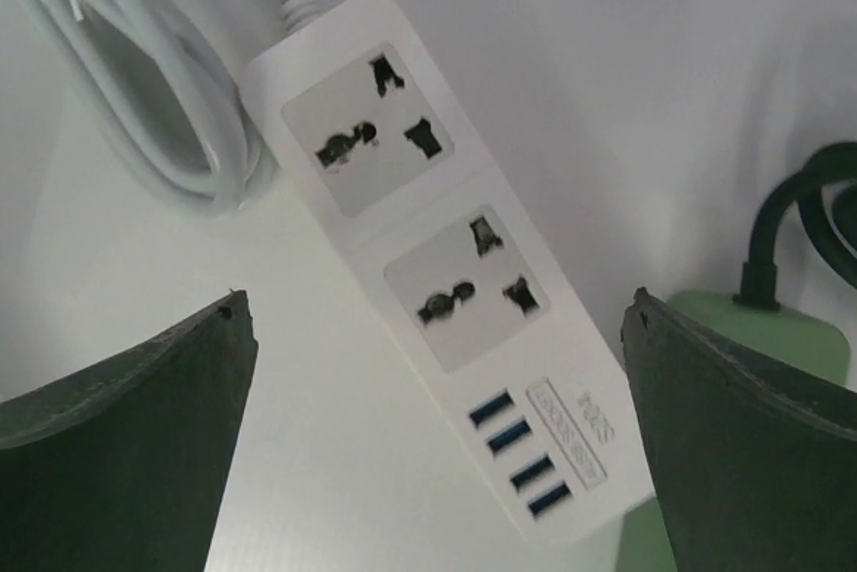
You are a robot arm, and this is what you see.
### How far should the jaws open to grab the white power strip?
approximately 4.7 cm

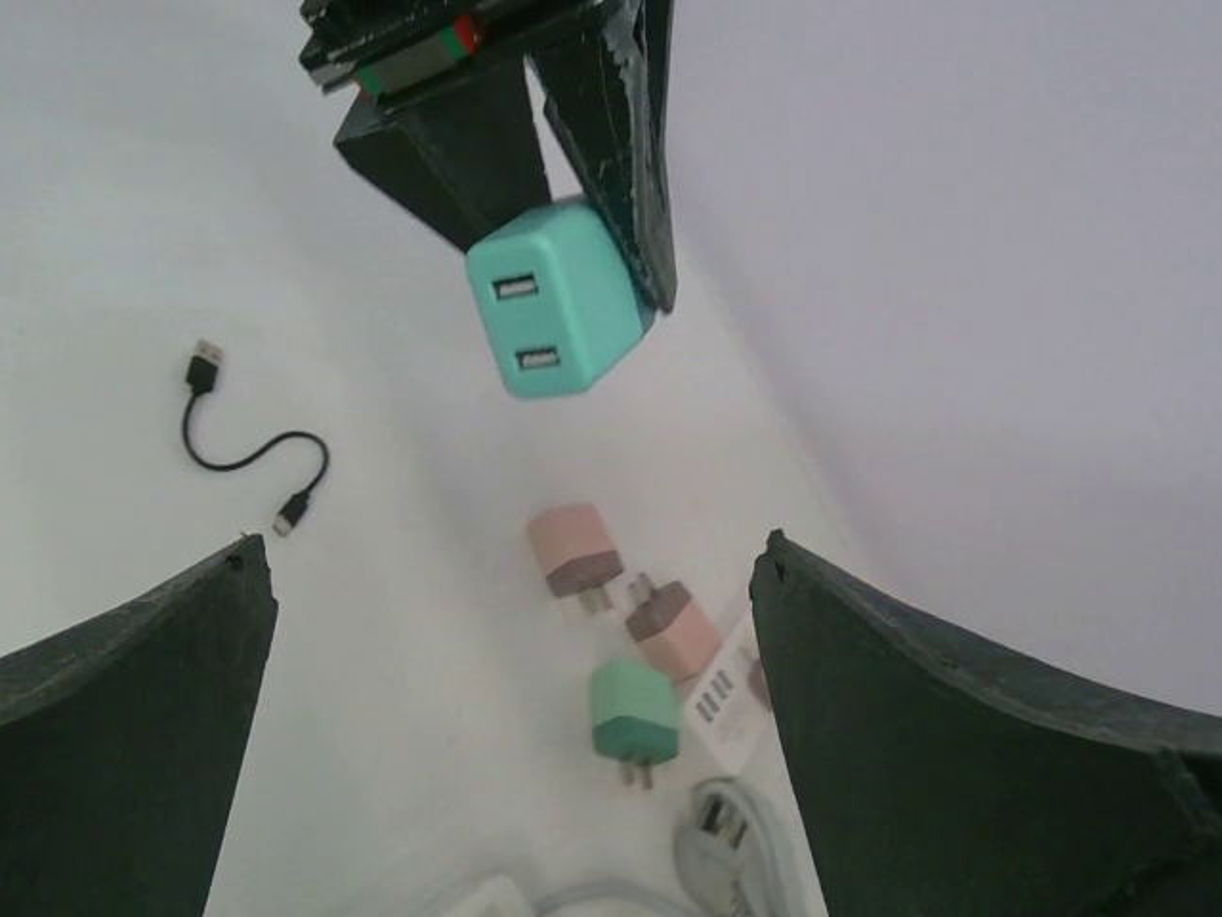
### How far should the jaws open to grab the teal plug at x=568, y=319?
approximately 3.8 cm

